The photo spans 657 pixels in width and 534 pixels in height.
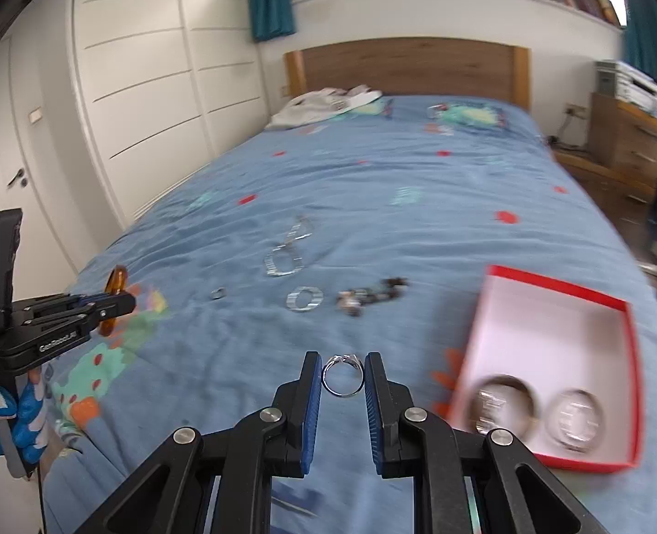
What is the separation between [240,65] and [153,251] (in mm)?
1714

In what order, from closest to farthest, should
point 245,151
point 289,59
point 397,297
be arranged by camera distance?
point 397,297 < point 245,151 < point 289,59

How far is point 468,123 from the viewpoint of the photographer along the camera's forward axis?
1038 millimetres

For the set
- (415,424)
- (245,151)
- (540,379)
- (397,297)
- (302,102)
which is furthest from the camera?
(302,102)

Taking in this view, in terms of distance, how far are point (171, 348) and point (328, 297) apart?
22.2 cm

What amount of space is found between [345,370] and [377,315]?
7.1 cm

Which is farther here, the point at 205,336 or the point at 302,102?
the point at 302,102

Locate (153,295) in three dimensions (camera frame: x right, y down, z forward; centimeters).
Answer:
(-30.1, 4.3, 42.0)

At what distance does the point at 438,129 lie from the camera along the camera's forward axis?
39.17 inches

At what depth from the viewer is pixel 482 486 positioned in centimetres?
5.0

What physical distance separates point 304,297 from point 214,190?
571 millimetres

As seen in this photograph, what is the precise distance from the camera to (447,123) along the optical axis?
1.063 meters

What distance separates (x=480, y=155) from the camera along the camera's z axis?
0.725 metres

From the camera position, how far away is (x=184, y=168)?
52.95 inches

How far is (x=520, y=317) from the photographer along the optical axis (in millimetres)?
270

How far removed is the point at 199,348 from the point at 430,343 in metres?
0.274

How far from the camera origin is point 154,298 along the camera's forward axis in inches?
16.18

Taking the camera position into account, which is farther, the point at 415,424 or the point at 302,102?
the point at 302,102

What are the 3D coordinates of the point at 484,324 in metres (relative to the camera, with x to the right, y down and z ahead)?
(0.173, 0.062, 0.276)

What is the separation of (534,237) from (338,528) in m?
0.480

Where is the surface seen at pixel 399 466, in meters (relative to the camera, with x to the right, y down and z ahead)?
(0.018, 0.053, 0.060)

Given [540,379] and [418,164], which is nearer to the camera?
[540,379]

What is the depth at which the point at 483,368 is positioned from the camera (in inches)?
9.33
